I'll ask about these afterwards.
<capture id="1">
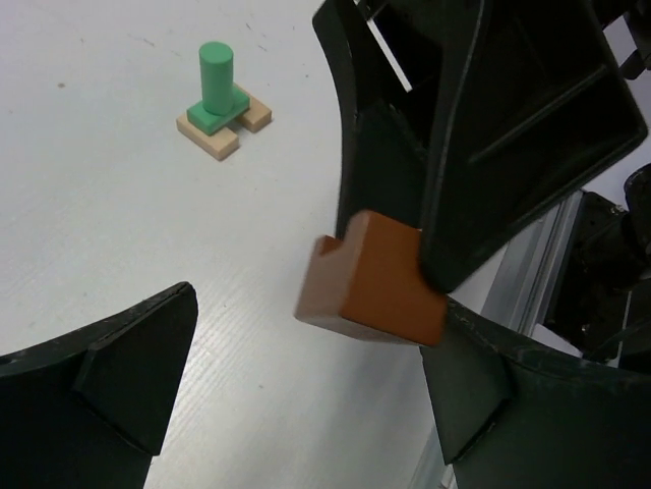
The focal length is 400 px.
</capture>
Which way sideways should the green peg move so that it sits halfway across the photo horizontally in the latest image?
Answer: Right.
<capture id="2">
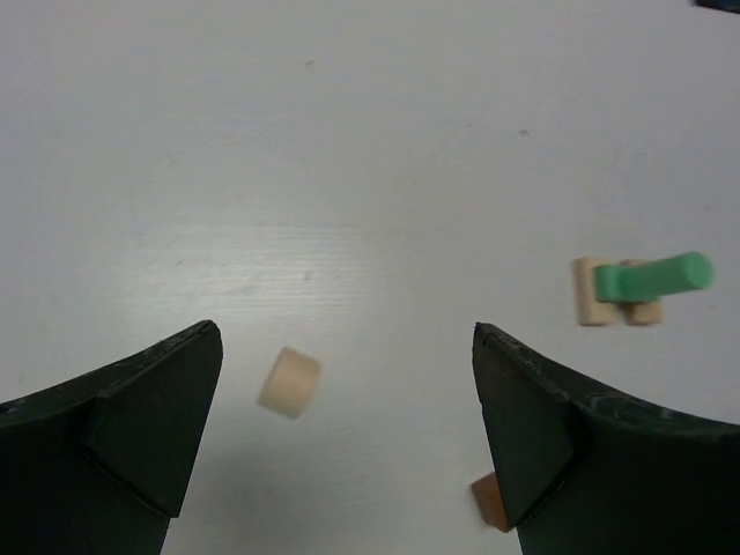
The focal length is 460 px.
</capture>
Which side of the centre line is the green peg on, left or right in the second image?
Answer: Right.
